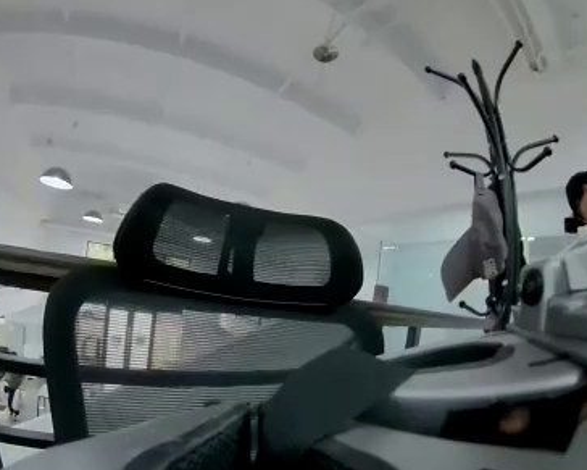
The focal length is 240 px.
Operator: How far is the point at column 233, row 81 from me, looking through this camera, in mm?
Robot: 2857 millimeters
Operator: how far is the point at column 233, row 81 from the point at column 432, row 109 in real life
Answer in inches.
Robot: 96.4 inches
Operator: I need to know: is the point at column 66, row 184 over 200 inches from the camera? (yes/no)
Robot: no
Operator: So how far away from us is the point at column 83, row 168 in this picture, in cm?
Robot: 356.0 centimeters
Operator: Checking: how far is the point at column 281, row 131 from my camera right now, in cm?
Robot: 363.8 centimeters
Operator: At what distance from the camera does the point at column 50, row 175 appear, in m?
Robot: 2.378 meters
